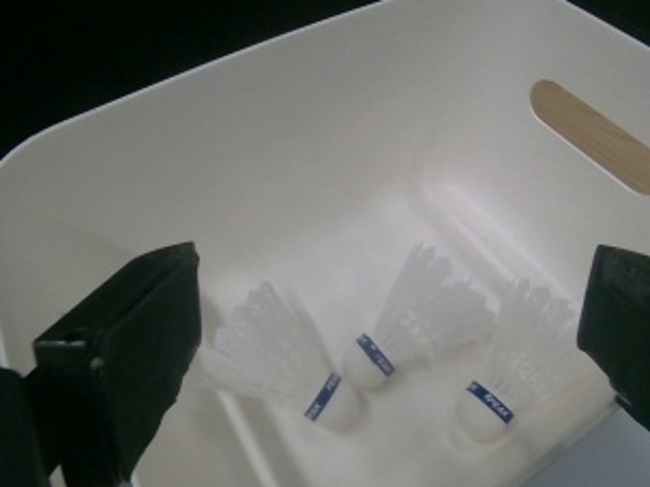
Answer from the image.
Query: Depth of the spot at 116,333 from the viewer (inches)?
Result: 2.6 in
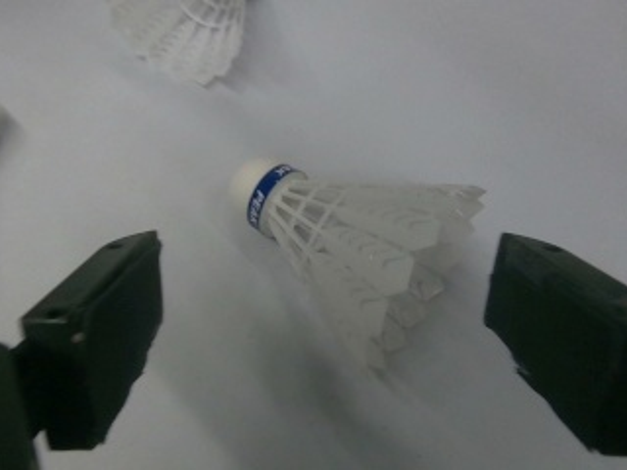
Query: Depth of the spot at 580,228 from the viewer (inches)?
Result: 7.0 in
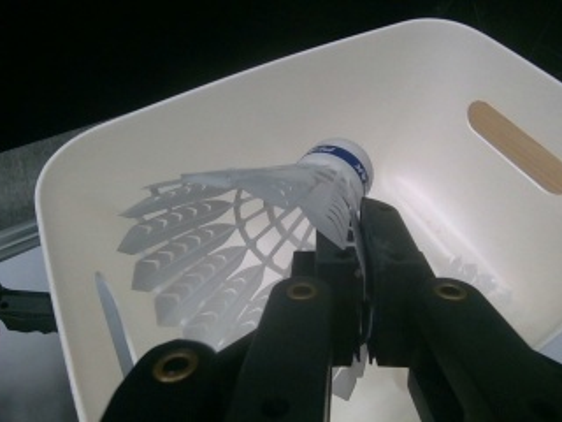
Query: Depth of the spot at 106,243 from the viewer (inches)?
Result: 8.4 in
